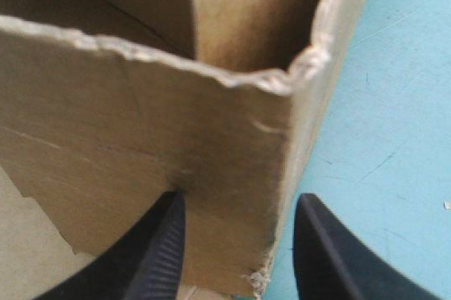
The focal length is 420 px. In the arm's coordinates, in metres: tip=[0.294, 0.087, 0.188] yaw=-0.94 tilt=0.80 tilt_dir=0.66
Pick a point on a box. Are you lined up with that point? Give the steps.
Box: at (200, 102)
Going straight down, the gripper lands at: (238, 222)
Gap right in the picture ≈ -0.007 m
Gap up in the picture ≈ 0.014 m
Picture right, in the arm's axes = (cos(yaw), sin(yaw)) = (cos(-0.94), sin(-0.94)) = (0.590, -0.808)
Picture up, in the arm's axes = (-sin(yaw), cos(yaw)) = (0.808, 0.590)
Move = gap right × picture right + gap up × picture up = -0.007 × (0.590, -0.808) + 0.014 × (0.808, 0.590) = (0.007, 0.014) m
Target = tip + move = (0.294, 0.087) + (0.007, 0.014) = (0.301, 0.101) m
Length of the move = √(0.007² + 0.014²) = 0.016 m
Lined up (within 0.02 m)? 0.016 < 0.02, so yes
